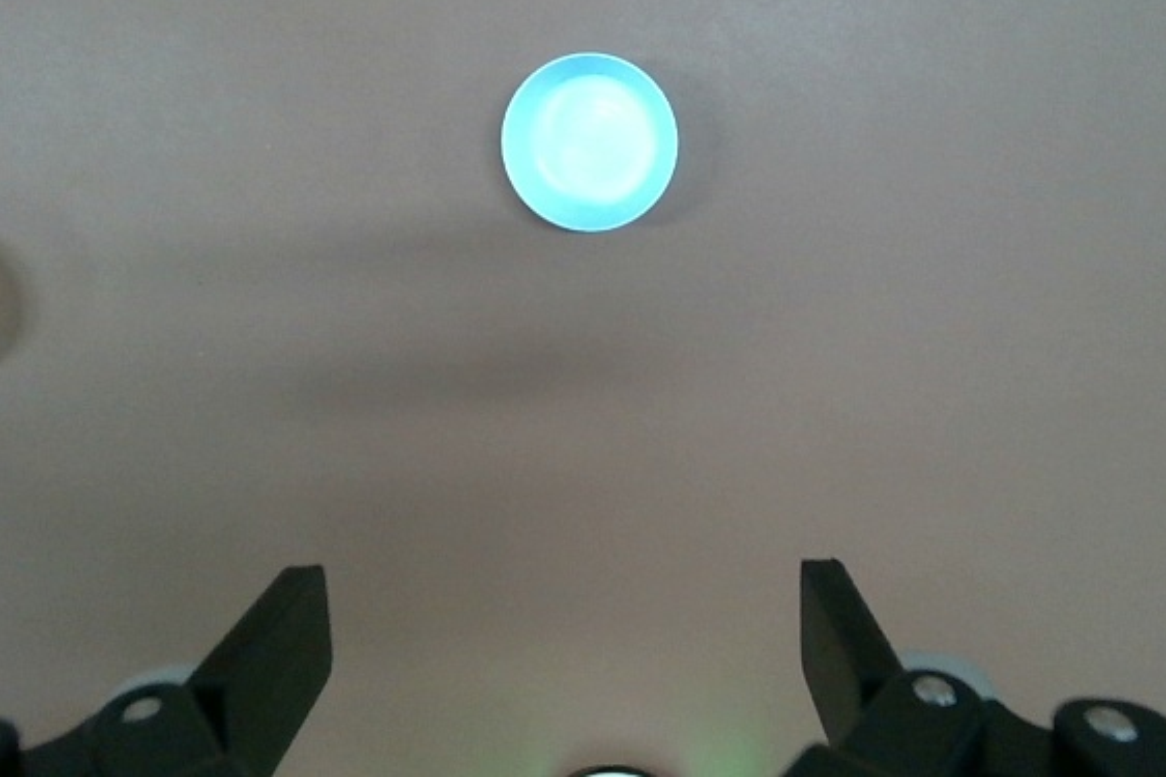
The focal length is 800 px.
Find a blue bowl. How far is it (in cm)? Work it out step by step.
Location: (591, 144)
Edge pixels: (589, 54), (589, 233)
Span in pixels = 233 − 54 = 179 px
Actual span ≈ 12.4 cm
Distance = focal length × actual span ÷ span in pixels = 800 × 12.4 ÷ 179 = 55.4 cm
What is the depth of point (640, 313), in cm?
61.2
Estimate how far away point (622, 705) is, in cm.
68.9
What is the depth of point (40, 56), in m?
0.591
